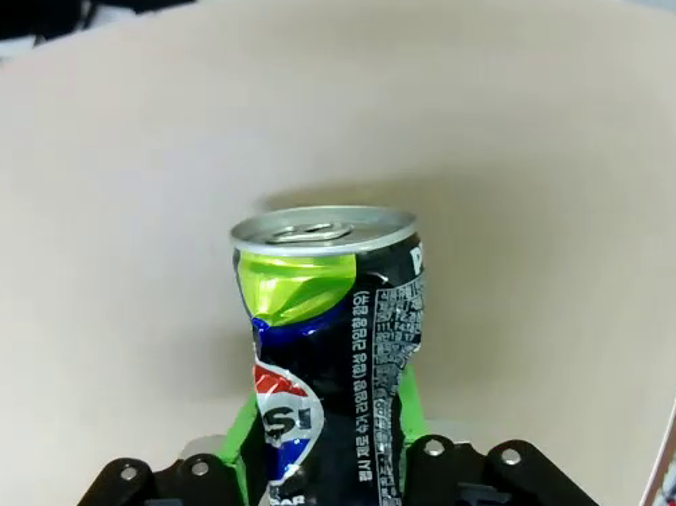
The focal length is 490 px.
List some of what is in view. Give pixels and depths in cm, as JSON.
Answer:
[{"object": "dark blue-black Pepsi can", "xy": [333, 372], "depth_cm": 11.1}]

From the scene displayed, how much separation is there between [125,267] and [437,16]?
12.2 centimetres

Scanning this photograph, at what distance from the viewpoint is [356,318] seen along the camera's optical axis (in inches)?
4.37

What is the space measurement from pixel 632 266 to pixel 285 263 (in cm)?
11.4

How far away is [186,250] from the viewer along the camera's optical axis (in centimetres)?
14.5

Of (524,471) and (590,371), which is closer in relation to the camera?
(524,471)

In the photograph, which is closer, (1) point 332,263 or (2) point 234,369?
(1) point 332,263

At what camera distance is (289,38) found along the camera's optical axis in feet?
0.431

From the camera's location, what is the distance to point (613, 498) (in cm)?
16.4

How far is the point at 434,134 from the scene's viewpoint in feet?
0.451

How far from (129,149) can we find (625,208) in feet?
0.514

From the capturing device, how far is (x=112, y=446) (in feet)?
0.539

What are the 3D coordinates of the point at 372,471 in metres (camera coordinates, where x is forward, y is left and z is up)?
(0.115, -0.009, -0.055)

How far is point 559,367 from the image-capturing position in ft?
0.500

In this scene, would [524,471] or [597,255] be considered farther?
[597,255]

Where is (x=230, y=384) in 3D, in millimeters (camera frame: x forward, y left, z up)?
(153, 35, -43)

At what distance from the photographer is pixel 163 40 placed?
13.2cm

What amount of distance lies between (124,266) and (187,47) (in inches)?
2.81
